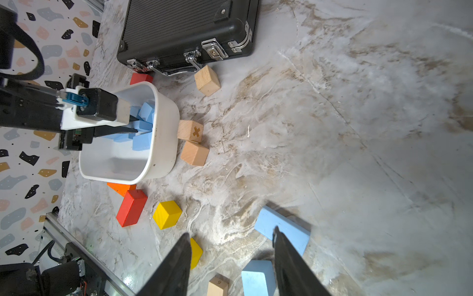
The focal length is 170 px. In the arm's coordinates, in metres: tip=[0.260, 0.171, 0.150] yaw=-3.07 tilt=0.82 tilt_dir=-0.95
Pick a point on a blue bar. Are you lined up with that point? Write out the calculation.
Blue bar: pixel (294, 236)
Spot straight below the gripper: (286, 210)
Gap right in the image ≈ 0.010 m
Gap up in the image ≈ -0.024 m
Image right, in the arm's axes = (cos(yaw), sin(yaw)) = (cos(-3.07), sin(-3.07)) = (-0.997, -0.072)
Image up, in the arm's axes = (-sin(yaw), cos(yaw)) = (0.072, -0.997)
Move = gap right · image right + gap up · image up = 0.010 · (-0.997, -0.072) + (-0.024) · (0.072, -0.997) = (-0.012, 0.023) m
New position = tip + move = (0.260, 0.171) + (-0.012, 0.023) = (0.248, 0.194) m
Distance to move = √((-0.012)² + 0.023²) = 0.026 m
Lined up (within 0.02 m)? 0.026 ≥ 0.02, so no
